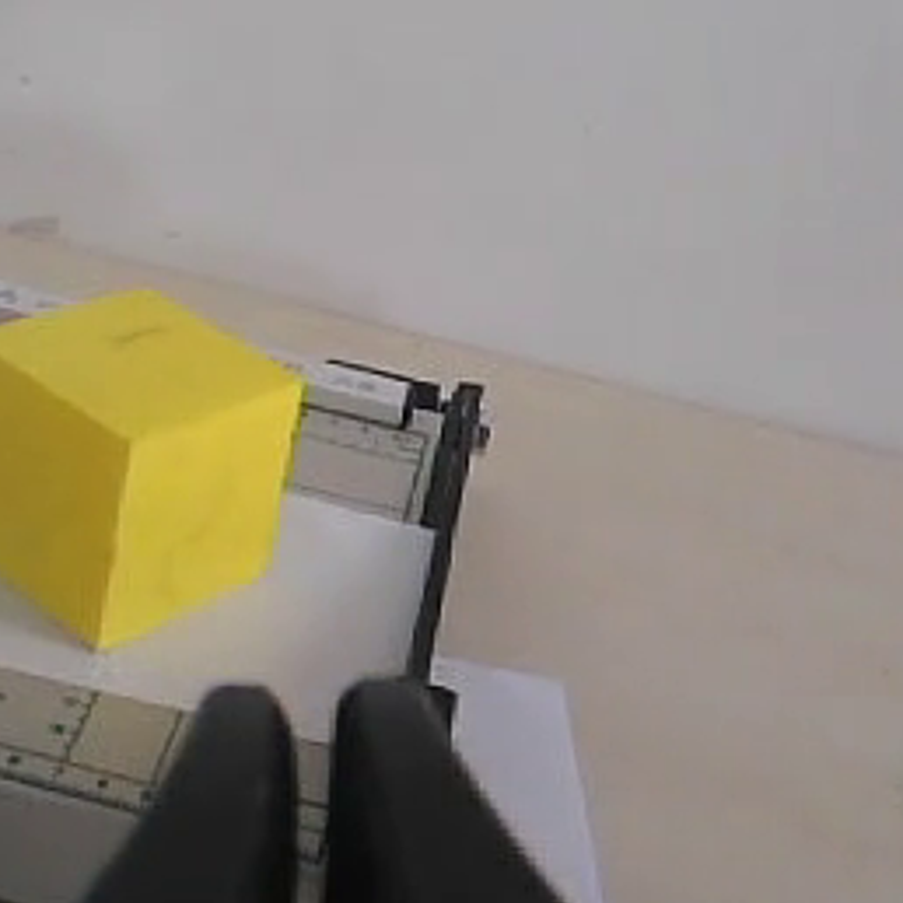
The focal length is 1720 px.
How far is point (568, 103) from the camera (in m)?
0.646
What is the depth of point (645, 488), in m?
0.614
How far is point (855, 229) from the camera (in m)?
0.641
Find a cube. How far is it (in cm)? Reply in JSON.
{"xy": [124, 463], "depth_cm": 39.6}
